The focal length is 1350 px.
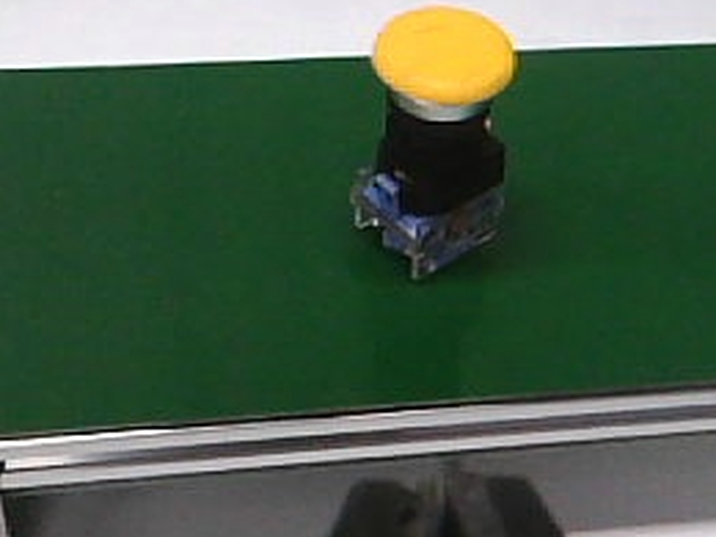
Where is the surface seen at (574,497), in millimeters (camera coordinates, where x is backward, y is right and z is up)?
(-428, 69, -73)

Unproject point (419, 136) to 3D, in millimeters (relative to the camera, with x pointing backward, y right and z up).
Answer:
(-358, 17, 35)

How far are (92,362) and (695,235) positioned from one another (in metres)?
0.18

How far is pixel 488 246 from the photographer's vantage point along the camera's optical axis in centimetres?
40.2

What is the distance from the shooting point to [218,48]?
0.57m

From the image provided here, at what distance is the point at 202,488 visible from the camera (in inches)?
16.77

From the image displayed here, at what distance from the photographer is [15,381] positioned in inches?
14.40

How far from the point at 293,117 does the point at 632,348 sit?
13.6 cm

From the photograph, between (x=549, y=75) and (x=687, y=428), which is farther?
(x=549, y=75)

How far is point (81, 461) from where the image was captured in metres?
0.36

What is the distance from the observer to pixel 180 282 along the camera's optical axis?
0.39 m

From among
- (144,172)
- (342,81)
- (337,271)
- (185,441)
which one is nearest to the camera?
(185,441)

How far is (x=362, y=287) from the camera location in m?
0.39

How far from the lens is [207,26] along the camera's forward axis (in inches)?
22.84

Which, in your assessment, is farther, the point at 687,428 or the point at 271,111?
the point at 271,111

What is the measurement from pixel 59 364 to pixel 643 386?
0.522ft

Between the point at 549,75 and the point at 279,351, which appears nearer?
the point at 279,351

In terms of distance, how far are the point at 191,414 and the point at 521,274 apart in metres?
0.10

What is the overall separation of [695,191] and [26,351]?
20.7cm

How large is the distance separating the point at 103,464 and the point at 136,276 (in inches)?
2.24

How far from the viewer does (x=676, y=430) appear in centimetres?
38.2

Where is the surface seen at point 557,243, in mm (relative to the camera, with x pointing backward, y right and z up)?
(-404, 60, 7)

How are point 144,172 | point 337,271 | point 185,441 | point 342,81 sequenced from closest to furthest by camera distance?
point 185,441 → point 337,271 → point 144,172 → point 342,81
